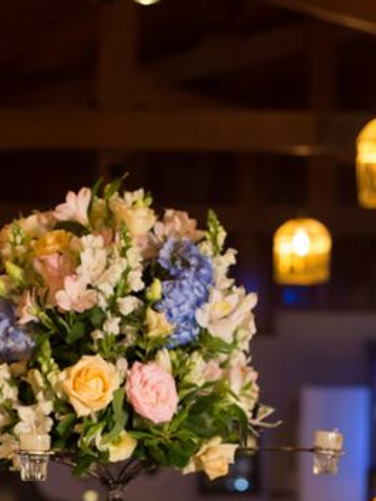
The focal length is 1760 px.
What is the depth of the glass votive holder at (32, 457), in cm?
266.4
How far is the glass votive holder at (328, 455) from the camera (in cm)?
298.4
